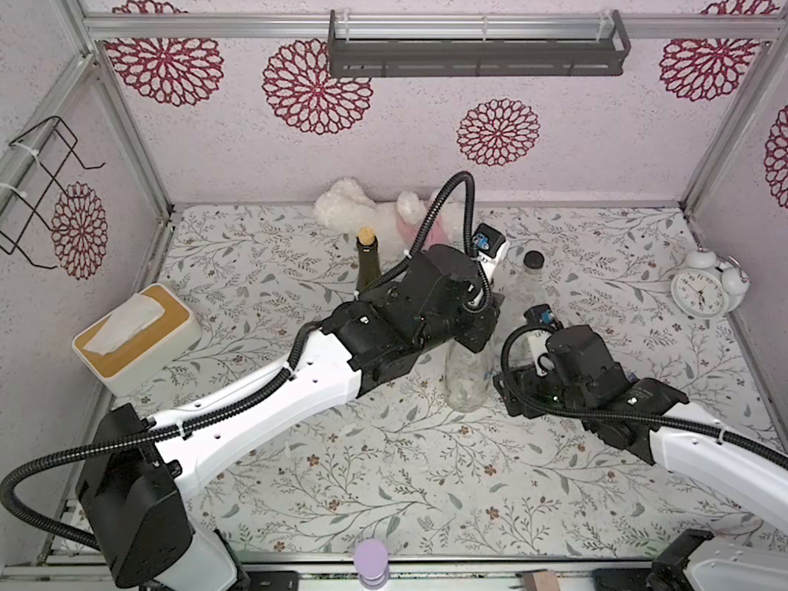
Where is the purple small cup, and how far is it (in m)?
(370, 557), 0.707 m
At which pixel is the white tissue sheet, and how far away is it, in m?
(136, 312), 0.990 m
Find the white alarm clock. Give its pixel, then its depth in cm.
(706, 286), 99.9 cm
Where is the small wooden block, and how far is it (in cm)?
(541, 590), 74.4 cm
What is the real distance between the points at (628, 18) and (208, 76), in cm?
75.0
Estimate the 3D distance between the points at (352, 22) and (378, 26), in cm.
4.4
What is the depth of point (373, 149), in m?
1.172
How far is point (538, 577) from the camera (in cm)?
75.4
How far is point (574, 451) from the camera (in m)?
0.891
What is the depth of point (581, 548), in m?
0.803
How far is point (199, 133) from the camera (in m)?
1.134
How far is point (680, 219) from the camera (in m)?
1.224
